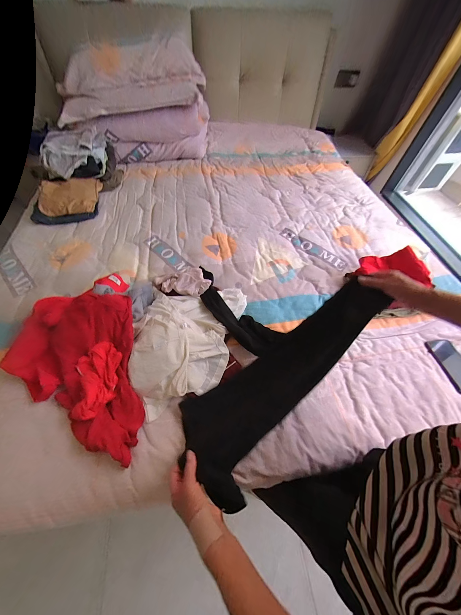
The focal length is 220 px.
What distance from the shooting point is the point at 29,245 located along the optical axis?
861 mm

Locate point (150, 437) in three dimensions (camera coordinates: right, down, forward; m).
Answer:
(-0.192, 0.310, 0.514)

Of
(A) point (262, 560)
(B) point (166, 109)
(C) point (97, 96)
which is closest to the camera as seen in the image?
(A) point (262, 560)

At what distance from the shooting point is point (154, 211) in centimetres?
105.3

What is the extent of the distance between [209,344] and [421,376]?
617mm

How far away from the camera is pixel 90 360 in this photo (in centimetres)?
58.6

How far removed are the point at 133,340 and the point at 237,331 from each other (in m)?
0.305

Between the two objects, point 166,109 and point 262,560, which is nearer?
point 262,560

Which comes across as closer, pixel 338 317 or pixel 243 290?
pixel 338 317

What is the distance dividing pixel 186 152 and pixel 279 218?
0.797 metres

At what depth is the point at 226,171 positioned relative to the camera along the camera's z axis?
129.8cm

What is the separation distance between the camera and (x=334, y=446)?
0.519 metres

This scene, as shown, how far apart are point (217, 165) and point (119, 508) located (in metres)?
1.575

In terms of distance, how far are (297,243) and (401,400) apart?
0.661 meters

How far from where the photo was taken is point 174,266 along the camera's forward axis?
0.837 m

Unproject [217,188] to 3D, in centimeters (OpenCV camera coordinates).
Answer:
(-7.2, -64.9, 117.7)

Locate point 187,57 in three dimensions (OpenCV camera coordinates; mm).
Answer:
(-215, -1261, 1089)

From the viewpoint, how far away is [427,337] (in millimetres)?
697

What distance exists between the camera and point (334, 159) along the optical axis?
1.376 meters

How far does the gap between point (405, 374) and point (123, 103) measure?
5.528ft

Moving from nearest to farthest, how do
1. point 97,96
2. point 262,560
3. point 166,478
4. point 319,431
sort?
point 166,478, point 319,431, point 262,560, point 97,96

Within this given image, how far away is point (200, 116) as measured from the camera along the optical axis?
3.993ft
